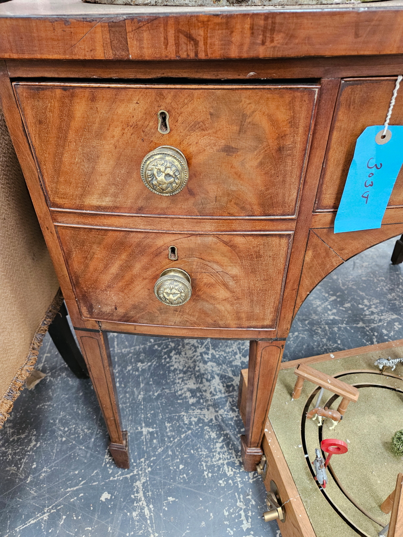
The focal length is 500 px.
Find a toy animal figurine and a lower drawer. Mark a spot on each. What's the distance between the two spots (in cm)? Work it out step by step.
Toy animal figurine: pixel (320, 469), depth ≈ 77.9 cm
Lower drawer: pixel (206, 261), depth ≈ 59.7 cm
Gap across the image ≈ 36.6 cm
Depth gap = 77.9 - 59.7 = 18.2 cm
Total distance = √(gap across the image² + depth gap²) = √(36.6² + 18.2²) = 40.9 cm
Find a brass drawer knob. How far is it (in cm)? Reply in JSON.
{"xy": [165, 170], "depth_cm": 50.5}
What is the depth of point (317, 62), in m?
0.471
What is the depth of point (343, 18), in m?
0.436
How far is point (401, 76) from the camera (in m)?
0.484
